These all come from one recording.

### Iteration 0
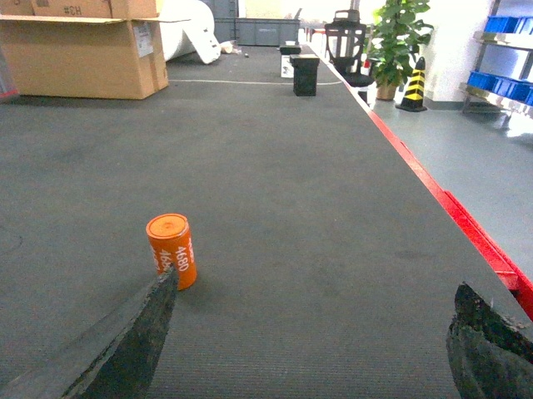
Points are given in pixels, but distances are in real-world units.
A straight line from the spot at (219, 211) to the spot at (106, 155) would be 36 cm long.
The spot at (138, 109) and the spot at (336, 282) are 92 cm apart.
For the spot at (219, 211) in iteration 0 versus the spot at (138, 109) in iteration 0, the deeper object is the spot at (138, 109) in iteration 0.

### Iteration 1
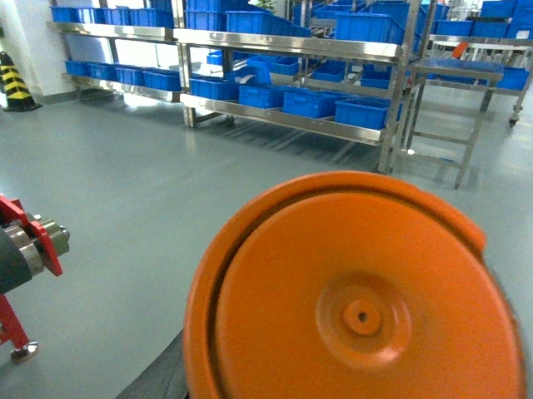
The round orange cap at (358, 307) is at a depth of 9 cm.
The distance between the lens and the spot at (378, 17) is 203 cm.

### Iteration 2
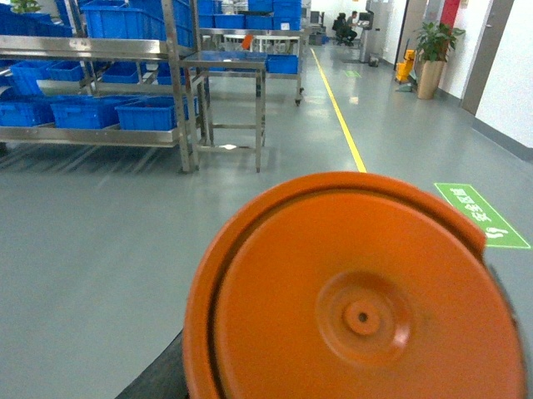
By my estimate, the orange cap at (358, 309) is 8 cm from the camera.

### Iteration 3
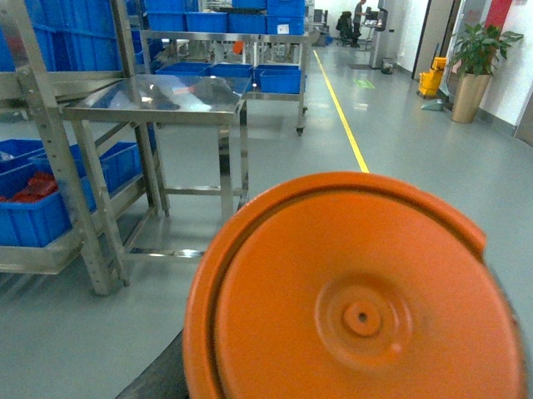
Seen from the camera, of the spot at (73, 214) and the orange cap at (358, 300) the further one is the spot at (73, 214).
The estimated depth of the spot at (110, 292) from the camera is 142 cm.
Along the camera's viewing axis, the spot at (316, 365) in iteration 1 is 8 cm out.
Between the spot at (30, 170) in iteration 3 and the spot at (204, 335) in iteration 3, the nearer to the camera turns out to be the spot at (204, 335) in iteration 3.
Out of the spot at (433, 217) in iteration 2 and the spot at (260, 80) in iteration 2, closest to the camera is the spot at (433, 217) in iteration 2.
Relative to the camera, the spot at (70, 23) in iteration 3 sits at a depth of 122 cm.
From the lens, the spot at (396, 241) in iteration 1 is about 9 cm away.
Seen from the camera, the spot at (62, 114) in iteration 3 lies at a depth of 104 cm.
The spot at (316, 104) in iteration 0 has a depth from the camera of 116 cm.
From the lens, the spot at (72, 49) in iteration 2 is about 194 cm away.
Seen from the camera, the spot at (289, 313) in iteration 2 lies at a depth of 8 cm.
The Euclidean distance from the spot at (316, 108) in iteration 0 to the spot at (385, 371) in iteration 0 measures 94 cm.
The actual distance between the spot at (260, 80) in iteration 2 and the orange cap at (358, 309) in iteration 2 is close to 229 cm.
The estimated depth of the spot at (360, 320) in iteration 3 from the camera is 8 cm.
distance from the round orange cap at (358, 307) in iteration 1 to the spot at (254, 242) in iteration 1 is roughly 3 cm
